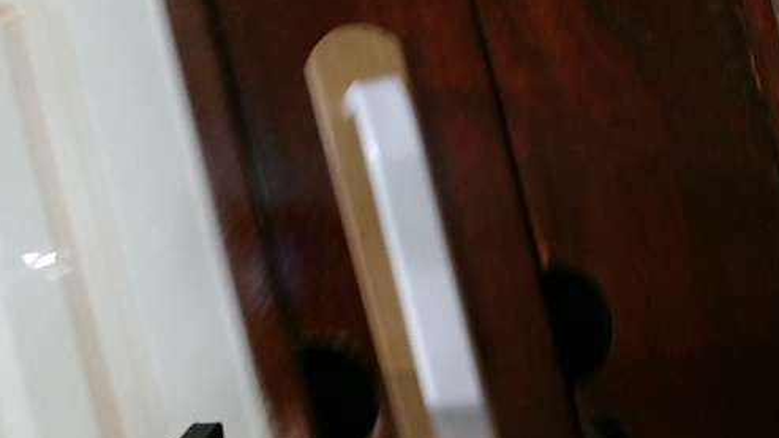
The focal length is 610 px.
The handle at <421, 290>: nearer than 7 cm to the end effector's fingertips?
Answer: Yes.
